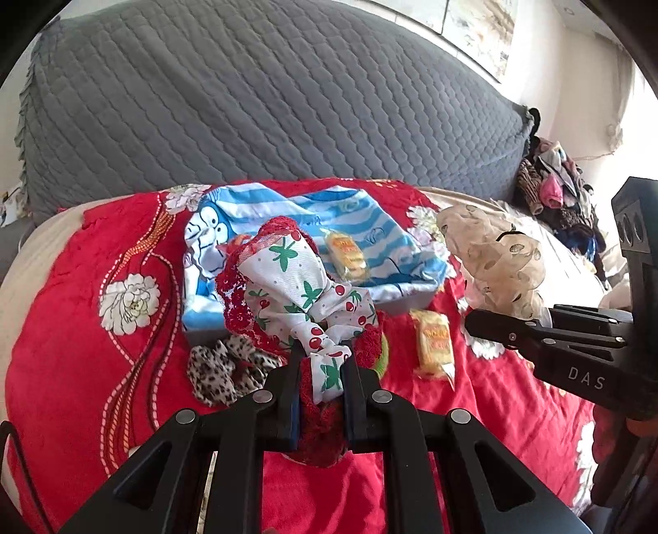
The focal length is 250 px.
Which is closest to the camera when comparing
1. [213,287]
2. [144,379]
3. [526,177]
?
[144,379]

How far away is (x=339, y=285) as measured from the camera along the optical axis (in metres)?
0.125

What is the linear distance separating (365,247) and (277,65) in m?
0.492

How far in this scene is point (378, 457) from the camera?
17.8 cm

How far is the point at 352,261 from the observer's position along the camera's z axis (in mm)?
320

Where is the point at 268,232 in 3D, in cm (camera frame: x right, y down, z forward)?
(-2.6, -2.2, 11.4)

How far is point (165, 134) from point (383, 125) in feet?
1.923

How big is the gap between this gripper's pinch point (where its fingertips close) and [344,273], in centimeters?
19.3

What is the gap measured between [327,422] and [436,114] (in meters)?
0.935

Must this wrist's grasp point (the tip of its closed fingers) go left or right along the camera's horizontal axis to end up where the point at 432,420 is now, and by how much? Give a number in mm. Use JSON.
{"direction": "right", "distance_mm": 35}

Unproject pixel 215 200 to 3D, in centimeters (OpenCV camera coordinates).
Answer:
(-16.2, -12.0, 33.6)

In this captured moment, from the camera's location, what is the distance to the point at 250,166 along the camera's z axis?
1.837 feet

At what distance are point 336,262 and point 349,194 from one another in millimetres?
138

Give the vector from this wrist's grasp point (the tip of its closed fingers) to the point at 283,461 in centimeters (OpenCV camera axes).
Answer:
(-3.4, 11.3, 3.9)

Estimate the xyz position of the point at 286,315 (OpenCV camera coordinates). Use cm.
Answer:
(-1.7, 1.5, 11.1)

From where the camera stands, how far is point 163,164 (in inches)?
17.96

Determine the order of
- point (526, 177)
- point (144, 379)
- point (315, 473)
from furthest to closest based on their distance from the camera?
point (526, 177), point (144, 379), point (315, 473)

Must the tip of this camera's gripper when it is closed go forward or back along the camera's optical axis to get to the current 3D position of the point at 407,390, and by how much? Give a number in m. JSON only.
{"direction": "forward", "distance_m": 0.101}

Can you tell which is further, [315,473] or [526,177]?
[526,177]

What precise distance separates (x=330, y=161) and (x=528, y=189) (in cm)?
115.7

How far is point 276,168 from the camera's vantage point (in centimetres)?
59.0

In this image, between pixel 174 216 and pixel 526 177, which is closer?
pixel 174 216

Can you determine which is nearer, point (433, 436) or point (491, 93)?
point (433, 436)

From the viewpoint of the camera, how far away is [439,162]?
2.579ft

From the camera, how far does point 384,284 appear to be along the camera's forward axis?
1.098 ft

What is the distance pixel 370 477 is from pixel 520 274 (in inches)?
7.39

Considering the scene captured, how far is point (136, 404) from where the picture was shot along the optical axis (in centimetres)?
16.6
